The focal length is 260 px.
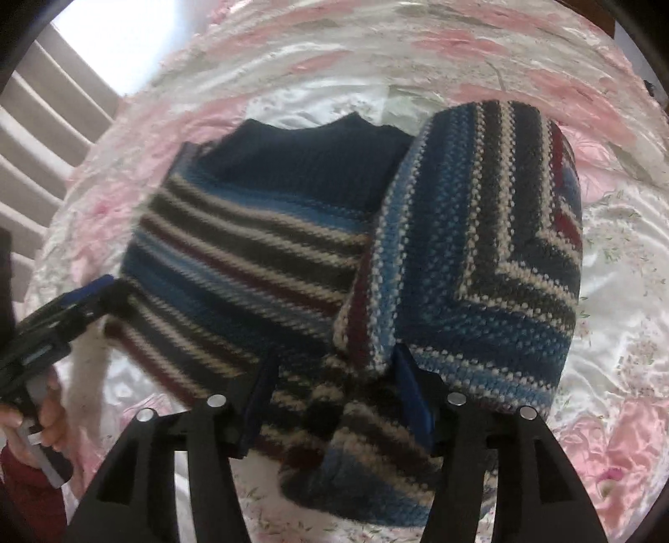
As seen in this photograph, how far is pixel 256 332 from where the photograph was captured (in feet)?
0.537

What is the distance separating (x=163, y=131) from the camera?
0.949ft

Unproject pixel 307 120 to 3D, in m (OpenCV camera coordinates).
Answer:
(-0.027, -0.171, 0.227)

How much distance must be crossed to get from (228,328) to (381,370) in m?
0.112

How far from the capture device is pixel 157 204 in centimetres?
20.5

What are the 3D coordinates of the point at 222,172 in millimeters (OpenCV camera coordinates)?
(-104, -105, 207)

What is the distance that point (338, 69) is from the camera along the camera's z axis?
0.832ft

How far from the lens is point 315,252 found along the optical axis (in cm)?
17.4

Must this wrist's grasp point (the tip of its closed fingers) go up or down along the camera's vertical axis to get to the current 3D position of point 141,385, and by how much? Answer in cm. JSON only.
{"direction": "down", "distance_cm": 5.8}

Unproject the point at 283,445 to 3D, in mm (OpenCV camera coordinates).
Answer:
(-33, 105, 143)

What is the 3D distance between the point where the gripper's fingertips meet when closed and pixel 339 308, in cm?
3.5

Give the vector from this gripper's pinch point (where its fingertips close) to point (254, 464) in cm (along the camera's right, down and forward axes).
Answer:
(-5.7, 9.0, 1.4)

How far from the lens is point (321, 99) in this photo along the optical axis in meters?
0.230

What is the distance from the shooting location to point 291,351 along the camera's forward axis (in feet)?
0.513

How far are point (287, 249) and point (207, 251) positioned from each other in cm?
7.4

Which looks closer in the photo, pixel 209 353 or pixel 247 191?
pixel 209 353

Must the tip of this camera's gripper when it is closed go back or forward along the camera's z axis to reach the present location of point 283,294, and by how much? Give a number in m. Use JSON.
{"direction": "forward", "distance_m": 0.039}

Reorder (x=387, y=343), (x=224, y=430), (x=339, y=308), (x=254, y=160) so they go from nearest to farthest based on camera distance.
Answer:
(x=224, y=430) < (x=387, y=343) < (x=339, y=308) < (x=254, y=160)

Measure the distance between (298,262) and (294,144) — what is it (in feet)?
0.381

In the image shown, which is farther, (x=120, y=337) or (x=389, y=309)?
(x=120, y=337)

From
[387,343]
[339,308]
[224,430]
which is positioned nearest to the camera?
[224,430]

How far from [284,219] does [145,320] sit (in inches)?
6.26

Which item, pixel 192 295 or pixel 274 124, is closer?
pixel 192 295

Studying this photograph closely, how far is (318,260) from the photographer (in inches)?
6.74

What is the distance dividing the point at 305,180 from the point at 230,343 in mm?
135

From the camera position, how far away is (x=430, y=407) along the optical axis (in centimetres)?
7.3

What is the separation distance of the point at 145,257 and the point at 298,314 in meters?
0.175
